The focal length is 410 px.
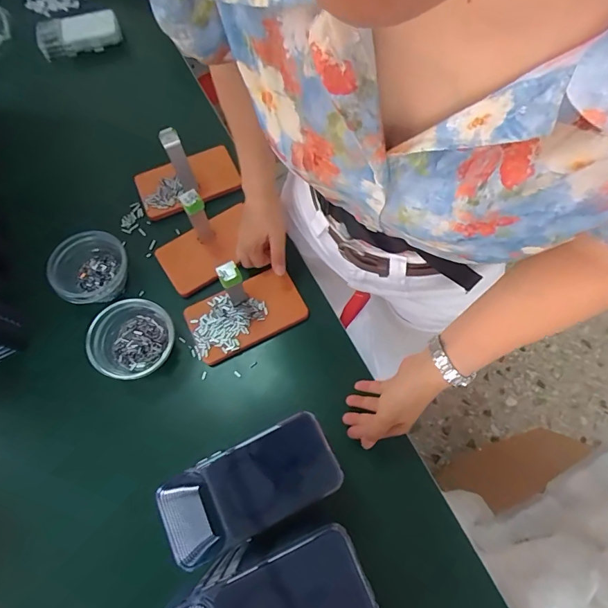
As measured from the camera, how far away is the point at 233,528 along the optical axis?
359 mm

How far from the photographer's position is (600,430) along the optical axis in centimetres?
118.3

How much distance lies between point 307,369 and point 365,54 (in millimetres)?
488

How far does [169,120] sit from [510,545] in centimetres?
115.9

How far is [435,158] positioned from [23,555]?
0.733m

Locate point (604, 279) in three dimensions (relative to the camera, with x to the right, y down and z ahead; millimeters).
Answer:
(250, -20, 337)

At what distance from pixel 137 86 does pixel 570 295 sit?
0.935 metres

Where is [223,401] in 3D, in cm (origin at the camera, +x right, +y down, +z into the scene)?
(-11.8, 14.2, 59.1)

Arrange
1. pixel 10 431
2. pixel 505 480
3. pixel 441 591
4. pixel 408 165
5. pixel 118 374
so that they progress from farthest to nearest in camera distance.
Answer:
pixel 505 480, pixel 10 431, pixel 118 374, pixel 441 591, pixel 408 165

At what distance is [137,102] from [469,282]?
855 mm

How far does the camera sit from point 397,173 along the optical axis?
9.72 inches

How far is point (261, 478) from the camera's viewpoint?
377 mm

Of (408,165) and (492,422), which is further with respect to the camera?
(492,422)

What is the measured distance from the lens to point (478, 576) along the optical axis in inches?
18.61

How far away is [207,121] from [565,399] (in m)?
1.335

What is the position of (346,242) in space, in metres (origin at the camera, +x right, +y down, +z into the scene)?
(0.049, -0.071, 0.470)

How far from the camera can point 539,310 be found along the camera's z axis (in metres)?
0.366

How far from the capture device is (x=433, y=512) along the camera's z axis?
1.612 feet

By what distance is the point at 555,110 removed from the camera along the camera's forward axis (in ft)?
0.560

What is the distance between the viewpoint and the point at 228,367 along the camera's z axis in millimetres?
595

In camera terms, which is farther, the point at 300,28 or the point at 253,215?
the point at 253,215

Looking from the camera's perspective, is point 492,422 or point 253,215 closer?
point 253,215

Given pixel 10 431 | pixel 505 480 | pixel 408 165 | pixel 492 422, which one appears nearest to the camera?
pixel 408 165
